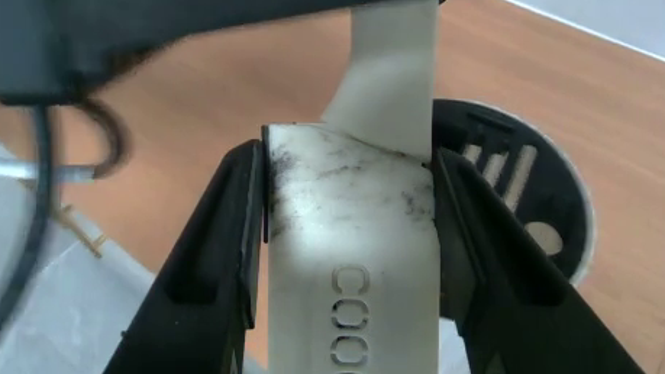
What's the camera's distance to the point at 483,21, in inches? 26.1
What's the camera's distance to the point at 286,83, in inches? 22.9
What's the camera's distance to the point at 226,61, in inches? 24.1
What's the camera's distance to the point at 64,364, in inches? 46.1
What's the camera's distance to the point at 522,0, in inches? 26.1
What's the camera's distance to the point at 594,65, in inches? 23.7
